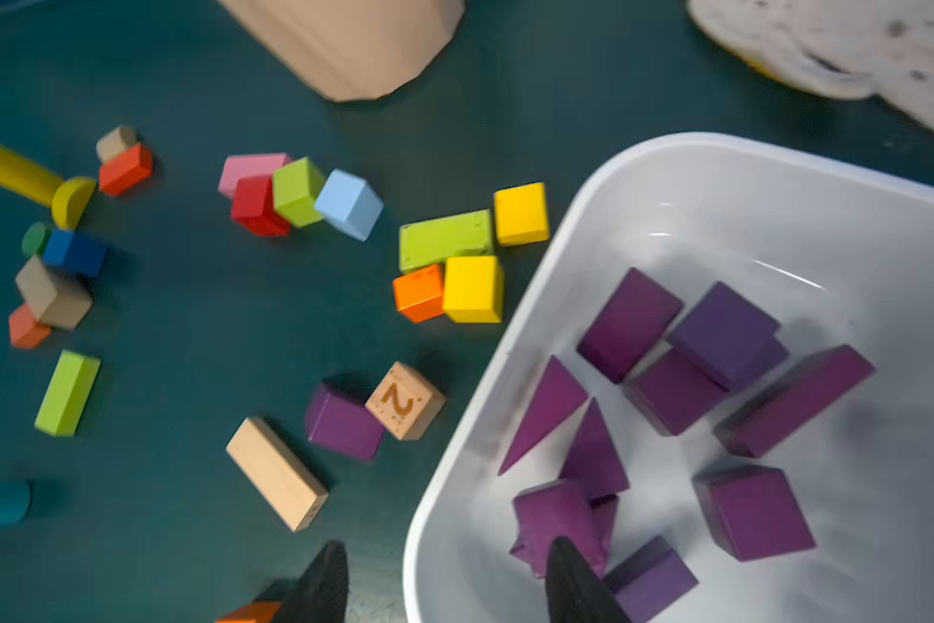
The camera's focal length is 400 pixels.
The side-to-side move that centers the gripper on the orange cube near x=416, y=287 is 0.015 metres to the left.
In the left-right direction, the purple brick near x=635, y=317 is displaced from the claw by 0.096 metres to the right.
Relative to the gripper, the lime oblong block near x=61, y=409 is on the left.
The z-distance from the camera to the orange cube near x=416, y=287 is 0.241 metres.
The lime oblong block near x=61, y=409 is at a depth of 0.329 metres.
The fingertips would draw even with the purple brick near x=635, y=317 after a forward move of 0.121 metres.
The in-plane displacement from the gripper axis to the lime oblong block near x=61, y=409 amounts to 0.312 metres to the left and 0.109 metres down.
